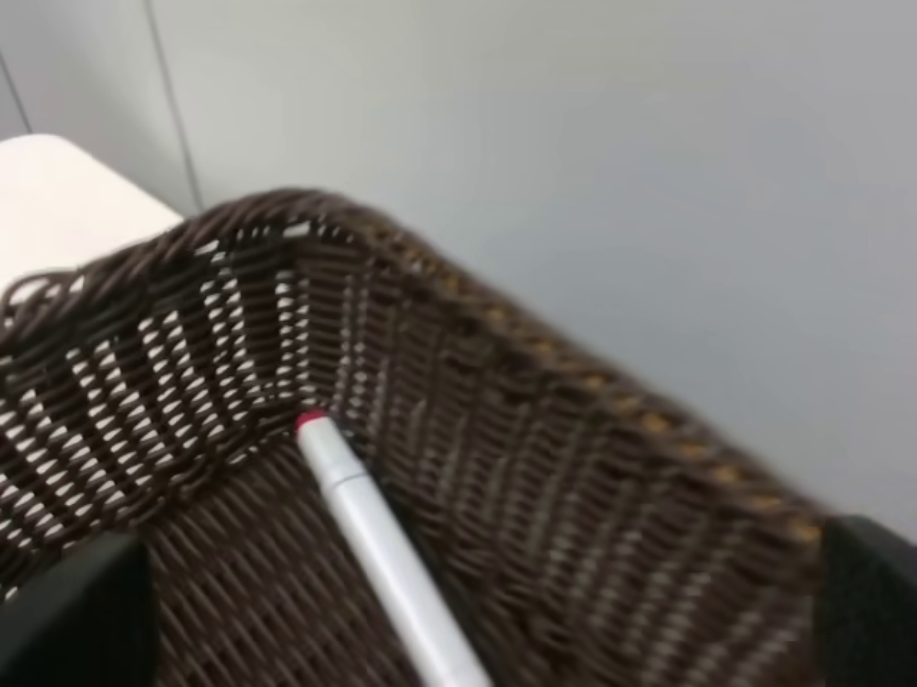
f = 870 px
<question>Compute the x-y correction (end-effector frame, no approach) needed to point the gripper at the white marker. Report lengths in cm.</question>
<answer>left: 0.7 centimetres, down: 13.8 centimetres</answer>
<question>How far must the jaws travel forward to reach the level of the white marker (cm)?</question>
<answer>13.9 centimetres</answer>
